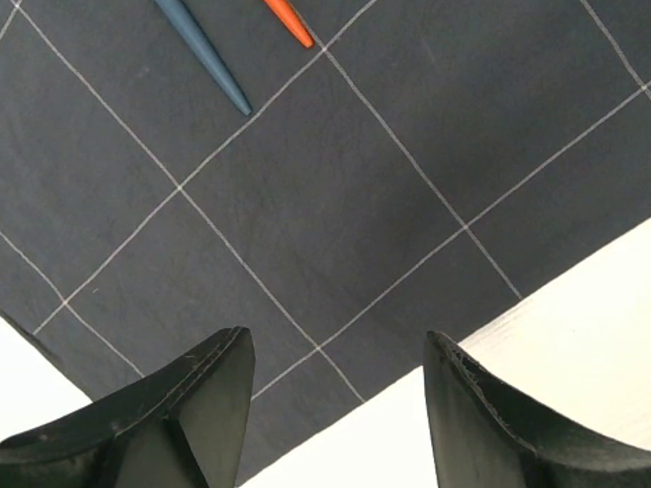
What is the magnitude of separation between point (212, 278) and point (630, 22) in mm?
202

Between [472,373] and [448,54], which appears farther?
[448,54]

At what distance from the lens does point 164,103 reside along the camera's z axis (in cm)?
24.2

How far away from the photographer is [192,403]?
0.10 metres

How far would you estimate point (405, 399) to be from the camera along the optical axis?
0.26 metres

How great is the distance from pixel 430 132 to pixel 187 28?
109 mm

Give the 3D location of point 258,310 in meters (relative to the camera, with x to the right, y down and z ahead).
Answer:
(-0.031, 0.032, 0.256)

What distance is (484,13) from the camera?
0.696 ft

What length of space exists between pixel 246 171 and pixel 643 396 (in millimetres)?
205

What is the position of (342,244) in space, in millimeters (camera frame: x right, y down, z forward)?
(8, 0, 242)

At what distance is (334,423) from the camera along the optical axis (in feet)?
0.87

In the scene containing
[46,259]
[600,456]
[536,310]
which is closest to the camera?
[600,456]

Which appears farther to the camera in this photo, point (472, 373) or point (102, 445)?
point (472, 373)

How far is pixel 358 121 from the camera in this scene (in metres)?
0.23

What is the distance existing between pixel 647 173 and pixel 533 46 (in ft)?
0.23

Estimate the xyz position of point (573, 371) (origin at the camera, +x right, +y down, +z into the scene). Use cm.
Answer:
(11.3, 5.8, 23.8)

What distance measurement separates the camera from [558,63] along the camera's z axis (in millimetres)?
211

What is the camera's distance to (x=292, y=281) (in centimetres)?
25.0

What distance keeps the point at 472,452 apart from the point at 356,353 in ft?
0.57

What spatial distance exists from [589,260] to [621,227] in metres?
0.02

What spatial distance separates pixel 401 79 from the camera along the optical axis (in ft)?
0.73

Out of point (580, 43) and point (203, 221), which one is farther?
point (203, 221)

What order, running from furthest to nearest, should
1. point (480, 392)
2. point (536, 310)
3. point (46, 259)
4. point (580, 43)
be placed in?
point (46, 259) > point (536, 310) > point (580, 43) > point (480, 392)
